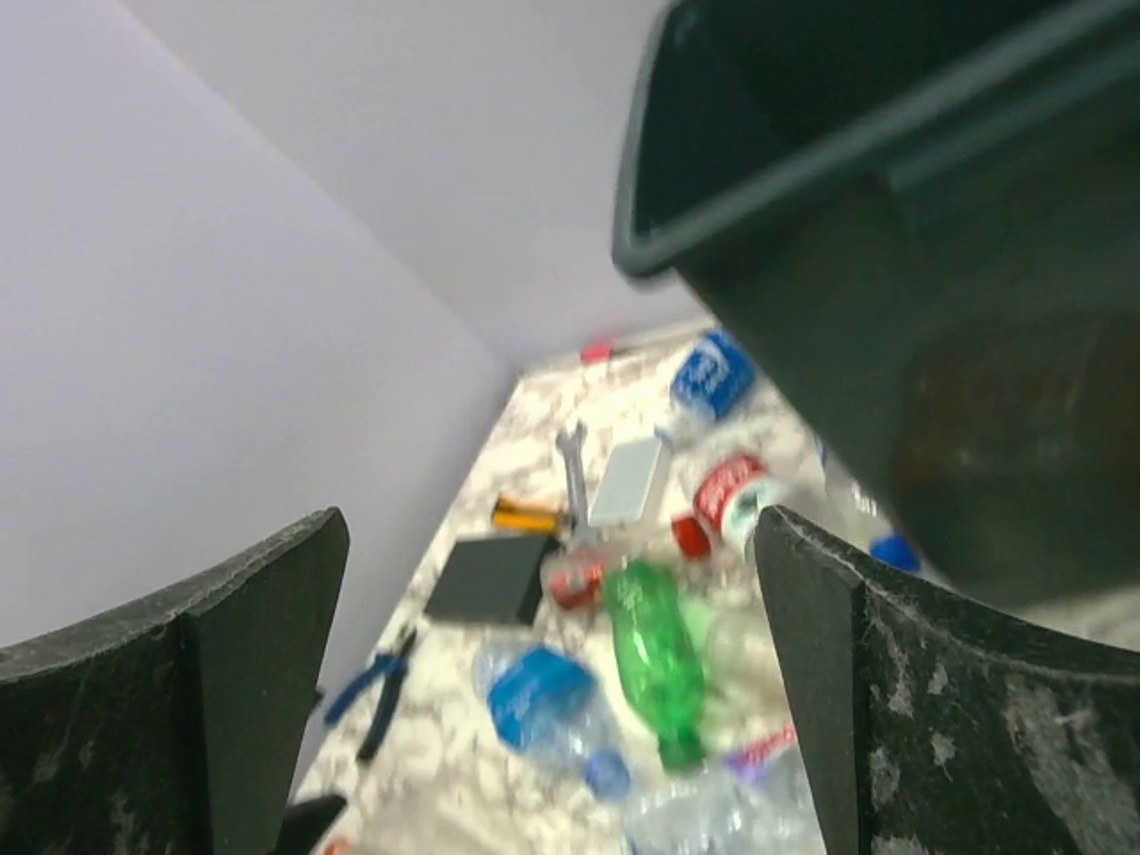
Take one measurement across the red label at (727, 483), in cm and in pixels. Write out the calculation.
Actual span ≈ 6.5 cm
Edge pixels: (702, 517), (750, 454)
Apparent span = √((750 − 702)² + (517 − 454)²) = 79 px
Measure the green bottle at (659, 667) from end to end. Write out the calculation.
Actual span ≈ 15.0 cm
Edge pixels: (627, 568), (690, 764)
Apparent span = √((690 − 627)² + (764 − 568)²) = 206 px
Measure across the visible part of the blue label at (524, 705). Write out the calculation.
Actual span ≈ 8.4 cm
Edge pixels: (497, 731), (573, 661)
Apparent span = √((573 − 497)² + (731 − 661)²) = 103 px
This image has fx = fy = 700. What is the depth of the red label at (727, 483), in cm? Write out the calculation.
Distance = focal length × actual span / apparent span = 700 × 6.5 / 79 = 57.6 cm
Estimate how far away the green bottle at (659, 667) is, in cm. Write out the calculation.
Distance = focal length × actual span / apparent span = 700 × 15.0 / 206 = 51.0 cm
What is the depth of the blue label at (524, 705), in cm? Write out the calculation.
Distance = focal length × actual span / apparent span = 700 × 8.4 / 103 = 57.1 cm
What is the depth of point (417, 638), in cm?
80.0
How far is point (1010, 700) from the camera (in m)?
0.063
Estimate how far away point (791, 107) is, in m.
0.485
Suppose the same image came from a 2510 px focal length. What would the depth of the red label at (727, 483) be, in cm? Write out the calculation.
Distance = focal length × actual span / apparent span = 2510 × 6.5 / 79 = 206.5 cm
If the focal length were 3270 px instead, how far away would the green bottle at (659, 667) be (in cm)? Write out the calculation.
Distance = focal length × actual span / apparent span = 3270 × 15.0 / 206 = 238.1 cm
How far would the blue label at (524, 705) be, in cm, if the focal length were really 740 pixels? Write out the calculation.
Distance = focal length × actual span / apparent span = 740 × 8.4 / 103 = 60.3 cm
